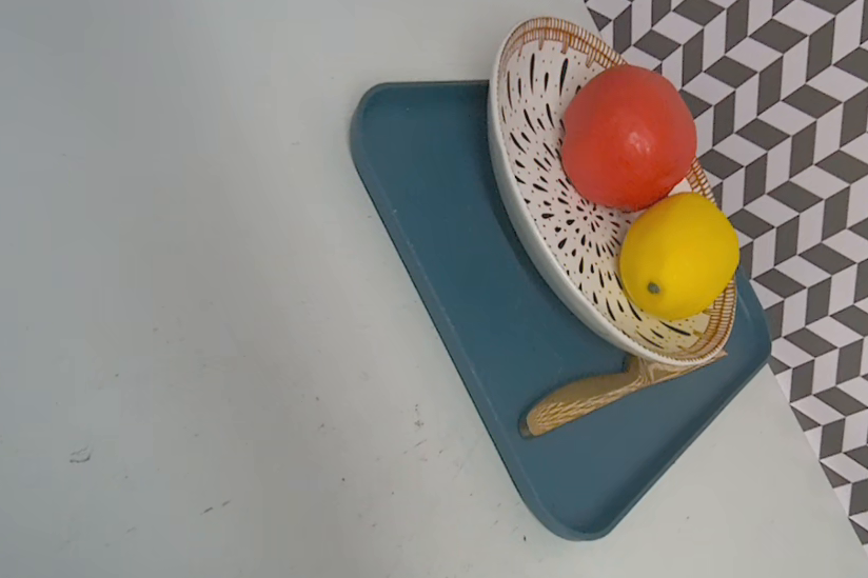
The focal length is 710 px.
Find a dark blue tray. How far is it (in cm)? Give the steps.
Location: (523, 347)
Opposite edges: (350, 135), (688, 442)
Apparent size = sqrt((688 - 350)^2 + (442 - 135)^2) = 457 px
Real size: about 26.3 cm
Distance = focal length * real size / apparent size = 710 * 26.3 / 457 = 40.9 cm
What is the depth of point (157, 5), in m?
0.313
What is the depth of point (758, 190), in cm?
53.9
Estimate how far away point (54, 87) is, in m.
0.264
